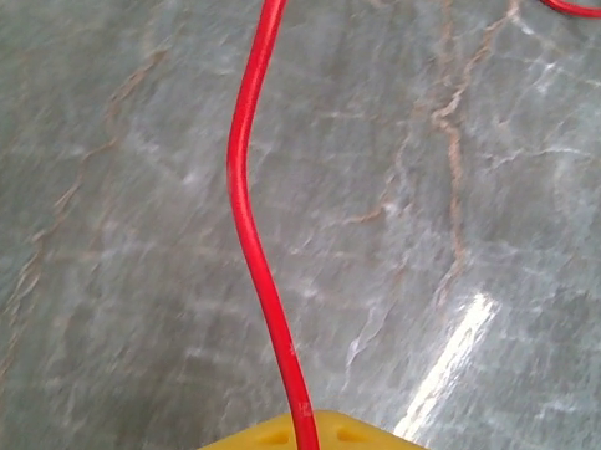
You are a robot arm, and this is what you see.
Along the camera's viewing axis, point (x=147, y=296) is 132 mm out.
Looking through the camera, point (x=83, y=378) is about 126 mm away.
The actual distance between point (x=153, y=240) and point (x=246, y=310) is close to 32 mm.
Along the camera's viewing axis, point (x=103, y=141) is 138 mm out.
The estimated distance from point (x=83, y=378) to point (x=147, y=296) is 26 mm.
Point (x=103, y=141) and point (x=87, y=209) sit about 20 mm from each other.
The camera depth at point (x=234, y=363) is 133 mm.
